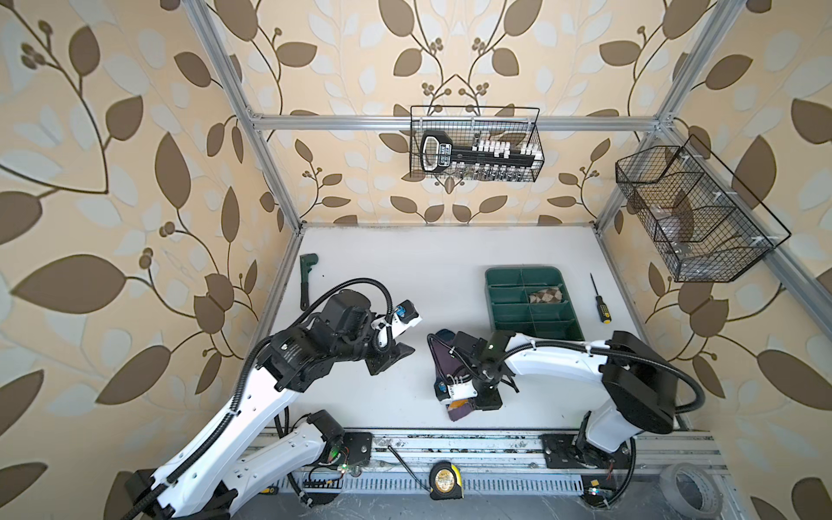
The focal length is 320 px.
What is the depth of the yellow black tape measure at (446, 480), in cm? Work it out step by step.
Actual span ≈ 7.1 cm
Edges: (429, 481), (462, 478)
Span in pixels = √((462 − 429)² + (481 − 478)²) = 33 px
Depth = focal length × actual span / span in pixels = 320 × 7.1 / 33 = 68.8 cm
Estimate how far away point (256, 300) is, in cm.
98.6
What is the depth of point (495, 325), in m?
0.87
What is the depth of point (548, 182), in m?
1.11
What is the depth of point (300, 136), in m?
0.99
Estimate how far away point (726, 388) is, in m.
0.74
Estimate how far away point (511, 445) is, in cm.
75.9
